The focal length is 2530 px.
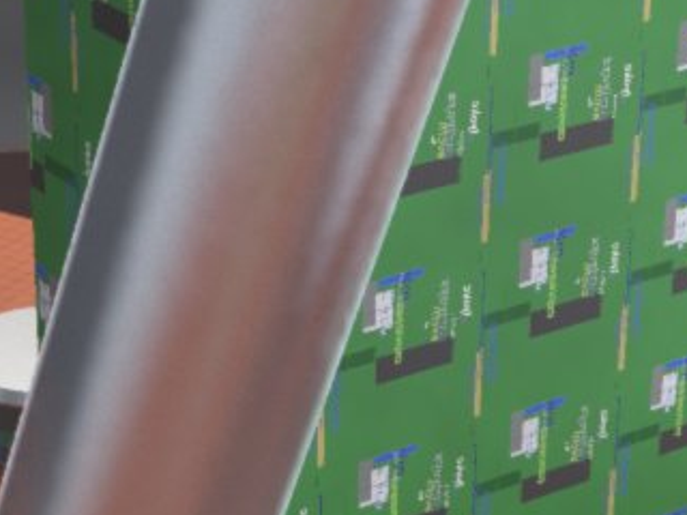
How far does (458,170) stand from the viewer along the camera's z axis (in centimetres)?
63.8

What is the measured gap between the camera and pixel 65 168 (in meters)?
0.614

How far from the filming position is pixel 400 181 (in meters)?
0.449

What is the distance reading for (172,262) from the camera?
43.7cm

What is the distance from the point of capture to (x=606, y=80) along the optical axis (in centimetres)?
65.7

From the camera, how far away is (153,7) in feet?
1.413
